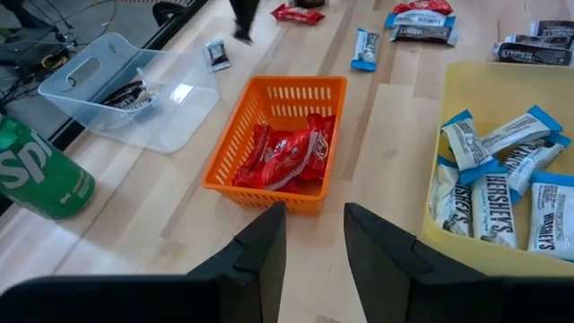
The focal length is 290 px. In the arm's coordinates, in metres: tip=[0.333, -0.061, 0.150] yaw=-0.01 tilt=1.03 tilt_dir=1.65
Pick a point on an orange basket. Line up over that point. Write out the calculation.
Orange basket: at (280, 99)
Where the gripper would land: (329, 311)
Offset right in the picture ≈ -0.039 m
Offset up in the picture ≈ 0.225 m
Picture right, in the arm's axes = (cos(yaw), sin(yaw)) = (cos(-0.01), sin(-0.01)) = (1.000, -0.010)
Picture up, in the arm's axes = (-sin(yaw), cos(yaw)) = (0.010, 1.000)
Move = offset right × picture right + offset up × picture up = -0.039 × (1.000, -0.010) + 0.225 × (0.010, 1.000) = (-0.037, 0.225) m
Goal = tip + move = (0.333, -0.061) + (-0.037, 0.225) = (0.296, 0.164) m
Distance to move = √((-0.037)² + 0.225²) = 0.228 m
Lined up already (within 0.02 m)? 0.228 ≥ 0.02, so no
